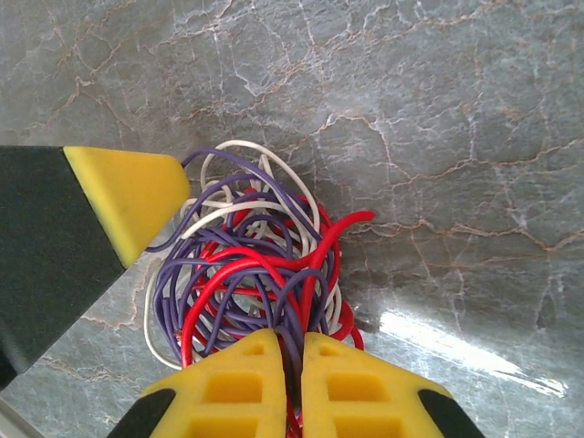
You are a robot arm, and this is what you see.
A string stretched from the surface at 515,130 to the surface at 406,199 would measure 0.034 metres.
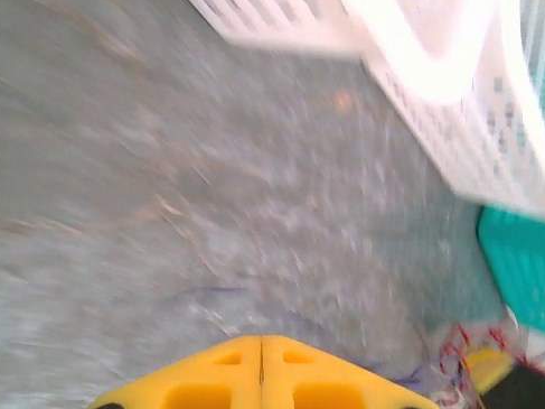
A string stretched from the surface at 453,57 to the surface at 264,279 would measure 0.143 metres.
